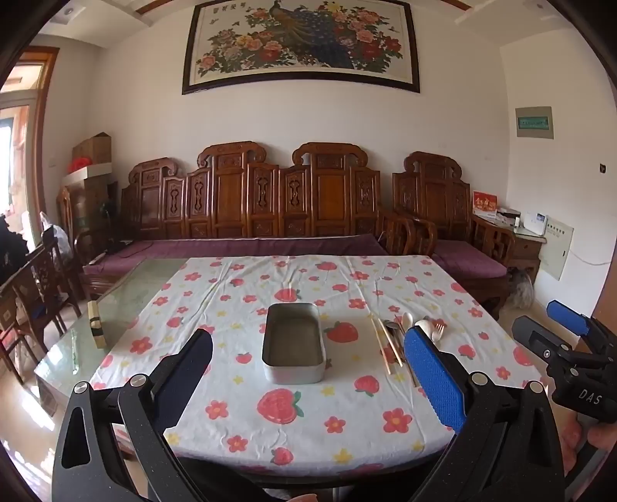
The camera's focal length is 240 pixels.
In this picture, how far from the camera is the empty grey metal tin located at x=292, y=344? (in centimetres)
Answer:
I'd say 52.0 centimetres.
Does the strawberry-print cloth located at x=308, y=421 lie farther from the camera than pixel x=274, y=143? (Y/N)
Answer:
N
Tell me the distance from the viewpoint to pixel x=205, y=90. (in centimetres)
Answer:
It's roughly 131.4 centimetres from the lens.
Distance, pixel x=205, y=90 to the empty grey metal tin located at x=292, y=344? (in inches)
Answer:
It comes to 72.3 inches.
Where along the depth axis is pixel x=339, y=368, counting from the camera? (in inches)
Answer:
Roughly 17.9 inches from the viewpoint.
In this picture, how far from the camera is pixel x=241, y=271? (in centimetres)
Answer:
The depth is 86.5 centimetres.
